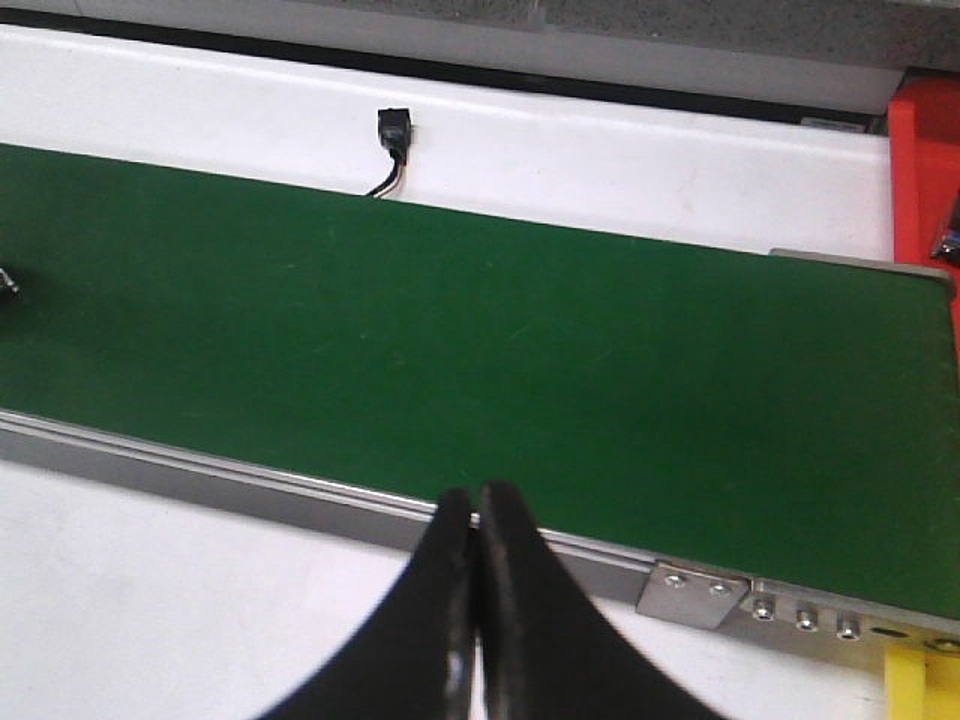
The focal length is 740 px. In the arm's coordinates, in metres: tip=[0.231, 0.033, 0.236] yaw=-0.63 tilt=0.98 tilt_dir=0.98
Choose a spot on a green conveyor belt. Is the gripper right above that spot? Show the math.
Green conveyor belt: pixel (738, 411)
Where the gripper would land: (526, 717)
Offset right in the picture ≈ 0.090 m
Offset up in the picture ≈ 0.106 m
Picture right, in the arm's axes = (cos(yaw), sin(yaw)) = (cos(-0.63), sin(-0.63)) = (0.808, -0.589)
Picture up, in the arm's axes = (-sin(yaw), cos(yaw)) = (0.589, 0.808)
Move = offset right × picture right + offset up × picture up = 0.090 × (0.808, -0.589) + 0.106 × (0.589, 0.808) = (0.135, 0.033) m
Target = tip + move = (0.231, 0.033) + (0.135, 0.033) = (0.366, 0.066) m
Distance to move = √(0.135² + 0.033²) = 0.139 m
Lined up (within 0.02 m)? 0.139 ≥ 0.02, so no
